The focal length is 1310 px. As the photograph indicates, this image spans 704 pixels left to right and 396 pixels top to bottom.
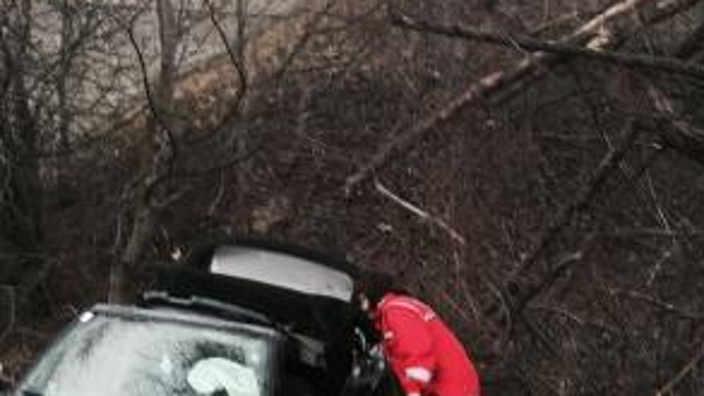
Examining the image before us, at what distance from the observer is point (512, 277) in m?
7.31

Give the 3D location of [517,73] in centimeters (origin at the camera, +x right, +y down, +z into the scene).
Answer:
(91, -69, 733)

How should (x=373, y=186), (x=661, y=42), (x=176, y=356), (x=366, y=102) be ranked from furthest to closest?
(x=366, y=102) → (x=373, y=186) → (x=661, y=42) → (x=176, y=356)

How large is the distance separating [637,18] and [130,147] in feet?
20.2

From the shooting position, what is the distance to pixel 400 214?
345 inches

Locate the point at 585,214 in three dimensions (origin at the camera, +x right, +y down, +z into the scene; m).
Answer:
(1.34, 0.09, 7.74)

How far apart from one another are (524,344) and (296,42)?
4.36 meters

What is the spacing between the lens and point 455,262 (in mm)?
7752

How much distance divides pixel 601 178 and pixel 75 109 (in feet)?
18.2

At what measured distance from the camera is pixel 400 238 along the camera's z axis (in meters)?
8.50

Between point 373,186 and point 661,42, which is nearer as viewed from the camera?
point 661,42

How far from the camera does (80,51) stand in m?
11.1

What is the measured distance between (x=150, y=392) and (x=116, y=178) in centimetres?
577

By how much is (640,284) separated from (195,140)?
4622 millimetres

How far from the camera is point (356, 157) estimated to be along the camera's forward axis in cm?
1014

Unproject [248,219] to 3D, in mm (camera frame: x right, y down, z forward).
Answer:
(-846, 177, 10734)

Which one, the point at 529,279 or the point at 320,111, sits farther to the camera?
the point at 320,111

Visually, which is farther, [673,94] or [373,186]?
[373,186]

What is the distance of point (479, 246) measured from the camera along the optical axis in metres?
7.80

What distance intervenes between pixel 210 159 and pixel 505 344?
4.32 metres

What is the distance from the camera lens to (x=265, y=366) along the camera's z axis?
6293 millimetres

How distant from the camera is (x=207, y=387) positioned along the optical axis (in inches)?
243

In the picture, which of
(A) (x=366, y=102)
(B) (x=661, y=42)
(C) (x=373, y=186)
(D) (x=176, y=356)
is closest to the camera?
(D) (x=176, y=356)
